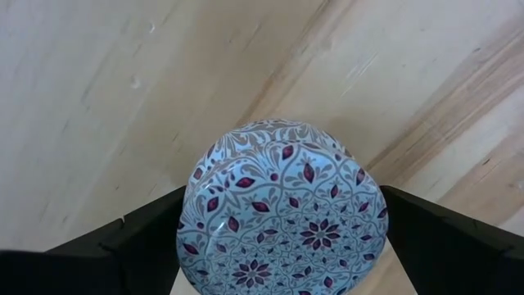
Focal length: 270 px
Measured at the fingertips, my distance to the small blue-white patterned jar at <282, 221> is 3.9 cm.
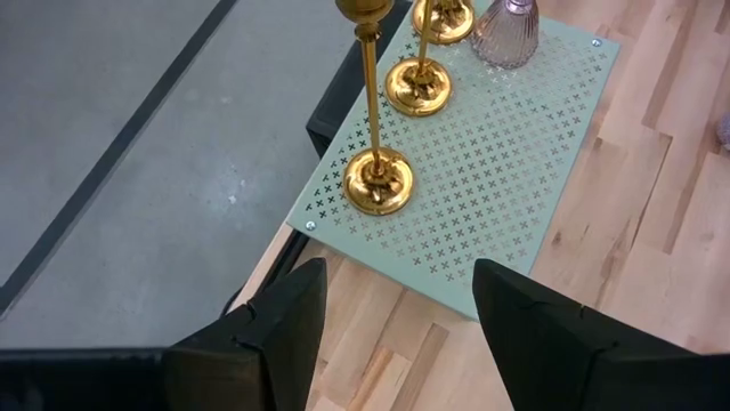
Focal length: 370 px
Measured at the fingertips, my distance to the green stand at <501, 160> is 27.5 cm.
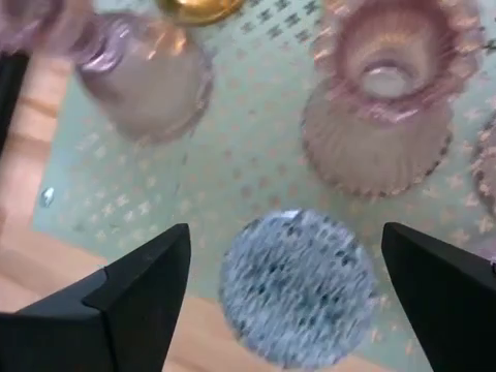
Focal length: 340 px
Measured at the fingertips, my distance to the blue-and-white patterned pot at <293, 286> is 2.8 cm.
